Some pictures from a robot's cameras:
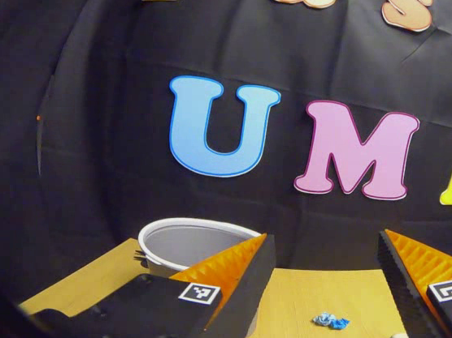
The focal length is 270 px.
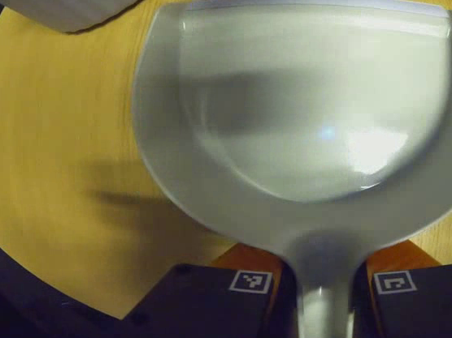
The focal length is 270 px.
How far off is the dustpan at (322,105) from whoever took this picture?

133 millimetres.

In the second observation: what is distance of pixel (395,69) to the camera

115 millimetres.

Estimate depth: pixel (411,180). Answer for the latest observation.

114 millimetres.

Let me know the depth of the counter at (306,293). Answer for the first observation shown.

586 millimetres.

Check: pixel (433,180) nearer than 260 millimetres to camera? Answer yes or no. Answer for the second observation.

Yes.

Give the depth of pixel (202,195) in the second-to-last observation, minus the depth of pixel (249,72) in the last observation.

553 millimetres.

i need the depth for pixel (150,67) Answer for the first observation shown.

703 millimetres.

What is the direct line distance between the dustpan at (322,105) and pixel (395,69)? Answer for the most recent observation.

51 millimetres.

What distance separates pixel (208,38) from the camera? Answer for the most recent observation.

144 millimetres.

